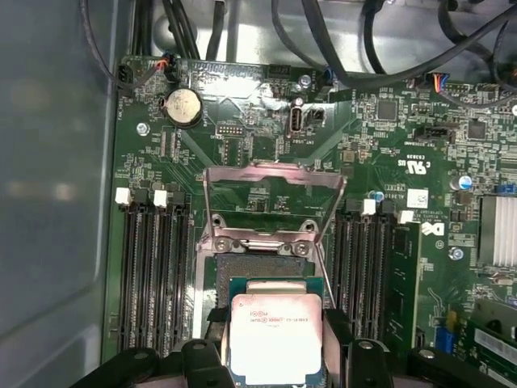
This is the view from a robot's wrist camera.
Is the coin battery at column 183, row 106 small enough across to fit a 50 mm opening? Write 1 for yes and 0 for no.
1

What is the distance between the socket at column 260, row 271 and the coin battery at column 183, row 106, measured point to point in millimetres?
106

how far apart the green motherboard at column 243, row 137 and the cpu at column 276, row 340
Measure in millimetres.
113

